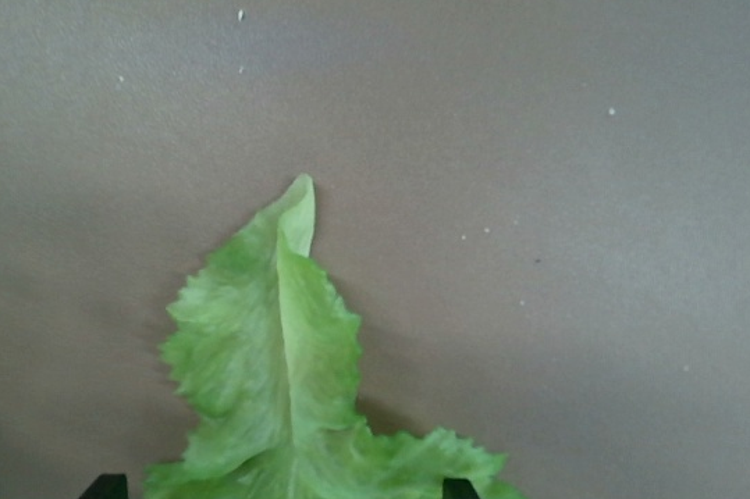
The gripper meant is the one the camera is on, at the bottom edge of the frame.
Input: Tell me the gap between the fingertips and the lettuce leaf near (281, 419).
Output: 2.3 cm
